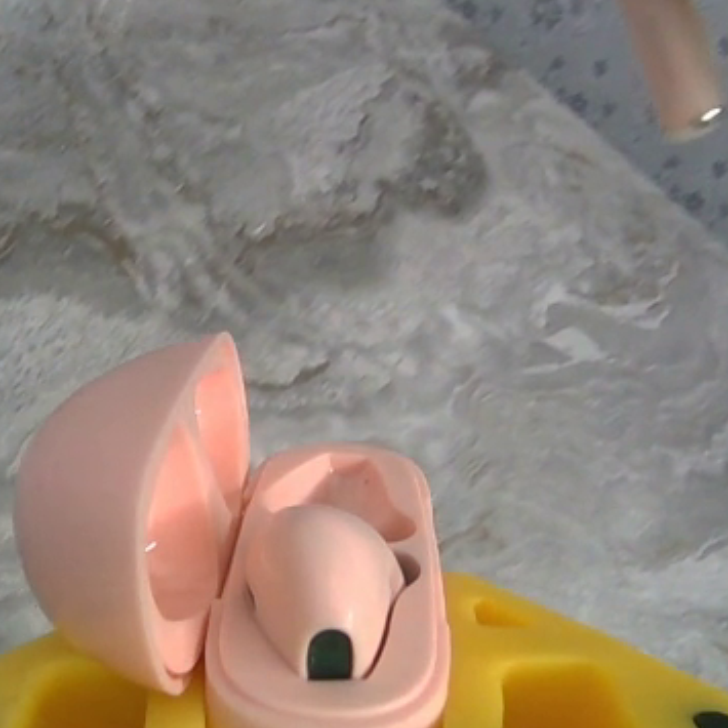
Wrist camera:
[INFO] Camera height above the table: 19.6cm
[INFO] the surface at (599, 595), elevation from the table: 0.0cm
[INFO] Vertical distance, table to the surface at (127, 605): 14.0cm
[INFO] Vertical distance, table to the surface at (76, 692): 12.4cm
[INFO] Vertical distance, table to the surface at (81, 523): 14.0cm
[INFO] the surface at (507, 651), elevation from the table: 14.0cm
